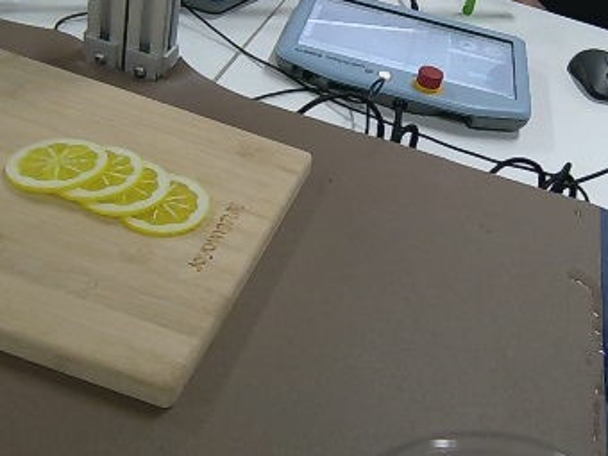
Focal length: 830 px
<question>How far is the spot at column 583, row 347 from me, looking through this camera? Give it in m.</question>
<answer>0.521 m</answer>
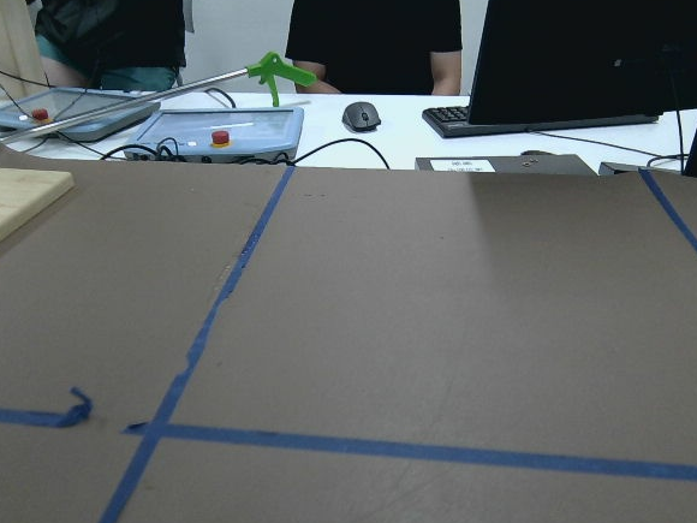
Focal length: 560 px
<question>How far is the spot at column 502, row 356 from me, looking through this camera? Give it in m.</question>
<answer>0.382 m</answer>
